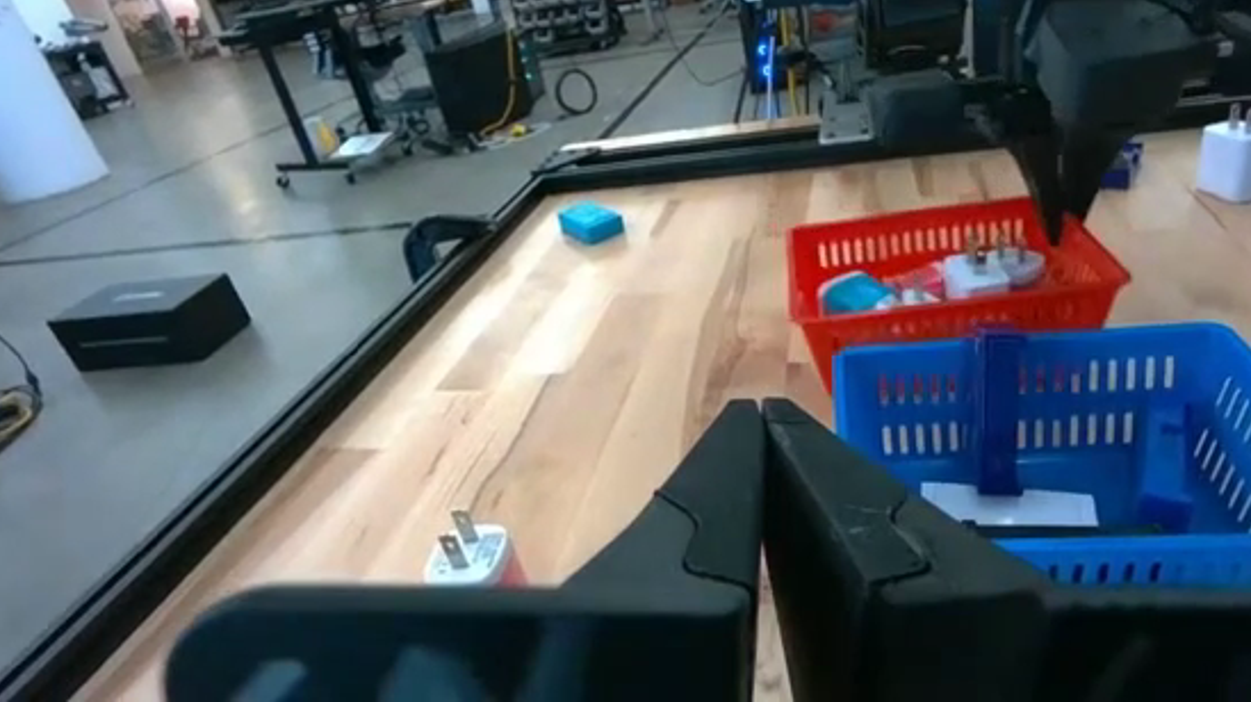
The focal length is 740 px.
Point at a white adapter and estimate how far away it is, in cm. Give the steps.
Location: (1240, 144)
Edge pixels: (1228, 201), (1245, 116)
Size in pixels = √((1245 - 1228)² + (201 - 116)²) = 87 px
True size ≈ 5.7 cm
Depth = focal length · true size / size in pixels = 740 · 5.7 / 87 = 48.5 cm
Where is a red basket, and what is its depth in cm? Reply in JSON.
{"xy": [885, 245], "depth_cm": 42.6}
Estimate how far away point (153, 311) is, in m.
2.406
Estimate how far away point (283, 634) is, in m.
0.035
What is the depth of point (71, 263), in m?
3.564
